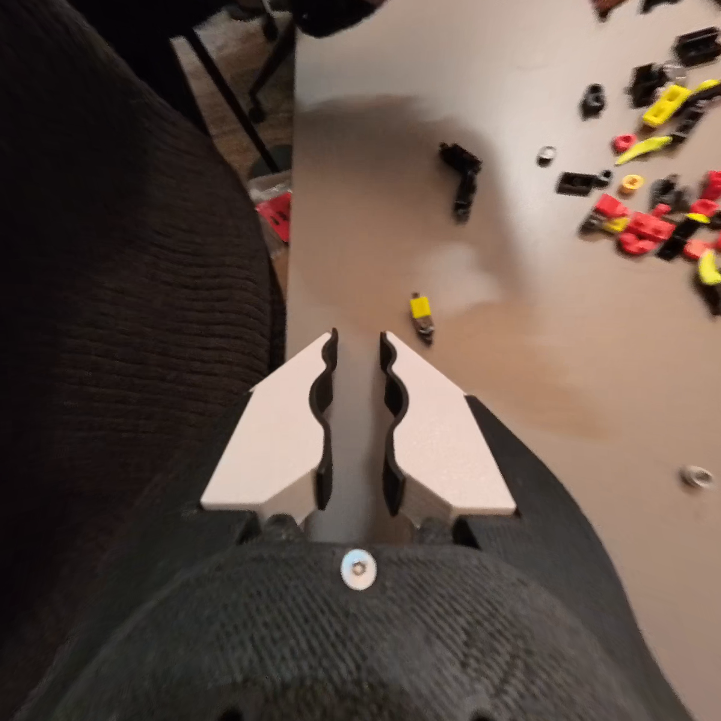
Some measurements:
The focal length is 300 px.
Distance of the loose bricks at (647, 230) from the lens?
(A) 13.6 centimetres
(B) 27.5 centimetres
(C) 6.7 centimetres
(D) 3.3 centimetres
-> (A) 13.6 centimetres
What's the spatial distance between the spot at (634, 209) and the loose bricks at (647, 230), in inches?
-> 0.7 inches
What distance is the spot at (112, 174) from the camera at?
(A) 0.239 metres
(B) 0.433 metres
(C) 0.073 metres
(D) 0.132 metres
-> (D) 0.132 metres
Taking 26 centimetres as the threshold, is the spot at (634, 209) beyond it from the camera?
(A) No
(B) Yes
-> (A) No
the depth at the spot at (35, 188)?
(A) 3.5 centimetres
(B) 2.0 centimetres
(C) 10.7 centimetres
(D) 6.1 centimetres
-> (C) 10.7 centimetres
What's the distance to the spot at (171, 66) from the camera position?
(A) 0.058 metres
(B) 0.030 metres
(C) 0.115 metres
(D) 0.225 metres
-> (D) 0.225 metres
